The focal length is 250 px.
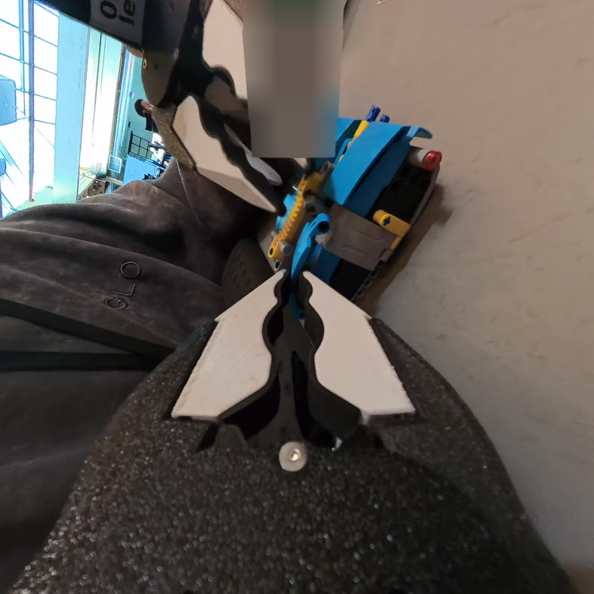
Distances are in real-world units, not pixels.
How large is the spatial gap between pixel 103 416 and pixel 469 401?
255mm

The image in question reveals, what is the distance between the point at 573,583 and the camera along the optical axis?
79mm

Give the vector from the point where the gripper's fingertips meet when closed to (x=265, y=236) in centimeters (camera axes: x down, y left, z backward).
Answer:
(-6.5, 4.1, -17.8)

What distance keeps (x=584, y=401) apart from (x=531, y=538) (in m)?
0.069

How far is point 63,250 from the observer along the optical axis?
0.266 meters

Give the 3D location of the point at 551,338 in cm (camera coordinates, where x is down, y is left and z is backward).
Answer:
(1.6, -9.5, -9.3)

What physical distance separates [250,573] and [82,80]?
665.0 centimetres

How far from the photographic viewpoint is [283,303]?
0.126m

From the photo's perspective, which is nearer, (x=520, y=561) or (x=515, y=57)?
(x=520, y=561)

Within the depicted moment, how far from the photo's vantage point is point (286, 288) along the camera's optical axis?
0.125 meters

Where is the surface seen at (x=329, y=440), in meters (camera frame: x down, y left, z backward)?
(0.088, -0.020, -0.153)

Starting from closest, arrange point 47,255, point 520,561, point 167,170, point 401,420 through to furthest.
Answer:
point 520,561 < point 401,420 < point 47,255 < point 167,170

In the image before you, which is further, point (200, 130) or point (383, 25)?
point (383, 25)

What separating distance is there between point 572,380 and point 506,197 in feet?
0.259

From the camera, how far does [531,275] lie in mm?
102

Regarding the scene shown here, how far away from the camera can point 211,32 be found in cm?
12.7

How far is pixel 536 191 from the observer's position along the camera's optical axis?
0.346ft

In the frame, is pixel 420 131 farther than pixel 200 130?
No

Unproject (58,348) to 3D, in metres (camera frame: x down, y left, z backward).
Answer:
(0.045, 0.210, -0.219)

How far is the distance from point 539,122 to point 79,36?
261.82 inches

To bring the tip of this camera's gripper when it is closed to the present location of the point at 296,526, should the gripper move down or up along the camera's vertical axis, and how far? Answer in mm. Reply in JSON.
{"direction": "down", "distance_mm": 54}

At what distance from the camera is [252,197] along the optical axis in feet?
0.413

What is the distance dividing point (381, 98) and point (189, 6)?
138 millimetres

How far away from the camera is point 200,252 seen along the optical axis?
1.228 ft

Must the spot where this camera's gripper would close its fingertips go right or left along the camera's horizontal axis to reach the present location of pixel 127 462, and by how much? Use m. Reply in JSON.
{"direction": "left", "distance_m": 0.036}

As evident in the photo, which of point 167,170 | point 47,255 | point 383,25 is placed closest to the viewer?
point 383,25

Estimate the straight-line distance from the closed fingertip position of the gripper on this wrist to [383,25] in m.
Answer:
0.232
